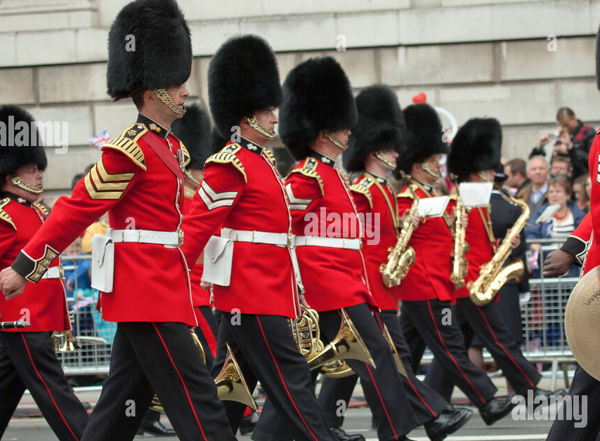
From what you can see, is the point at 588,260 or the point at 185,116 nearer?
the point at 588,260

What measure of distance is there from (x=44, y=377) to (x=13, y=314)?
1.44 feet

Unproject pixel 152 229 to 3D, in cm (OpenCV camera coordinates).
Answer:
(-57, 3, 528)

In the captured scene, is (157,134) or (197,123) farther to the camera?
(197,123)

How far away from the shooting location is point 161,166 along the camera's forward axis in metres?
5.30

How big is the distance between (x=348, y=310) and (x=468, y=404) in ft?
11.5

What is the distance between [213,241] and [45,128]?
9732mm

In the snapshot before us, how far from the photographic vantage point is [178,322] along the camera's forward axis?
205 inches

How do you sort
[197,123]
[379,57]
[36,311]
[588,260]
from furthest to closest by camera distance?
[379,57], [197,123], [36,311], [588,260]

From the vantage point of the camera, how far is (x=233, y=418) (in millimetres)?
6594

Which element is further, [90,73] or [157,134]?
[90,73]

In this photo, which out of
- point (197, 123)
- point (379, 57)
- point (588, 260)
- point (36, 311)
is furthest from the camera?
point (379, 57)

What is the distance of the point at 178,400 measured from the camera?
512 cm

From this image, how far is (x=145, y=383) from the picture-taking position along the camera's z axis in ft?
17.1

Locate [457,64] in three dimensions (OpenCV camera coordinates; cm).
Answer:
(169, -167, 1459)

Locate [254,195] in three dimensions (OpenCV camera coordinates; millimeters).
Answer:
(-209, -115, 6328)

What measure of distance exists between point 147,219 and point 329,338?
204 cm

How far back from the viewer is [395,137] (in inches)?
351

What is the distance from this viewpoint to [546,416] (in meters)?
9.19

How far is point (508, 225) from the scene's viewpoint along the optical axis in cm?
1009

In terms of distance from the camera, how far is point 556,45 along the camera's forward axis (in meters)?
14.3

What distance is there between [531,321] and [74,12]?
23.9 ft

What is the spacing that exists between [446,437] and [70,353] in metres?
4.01
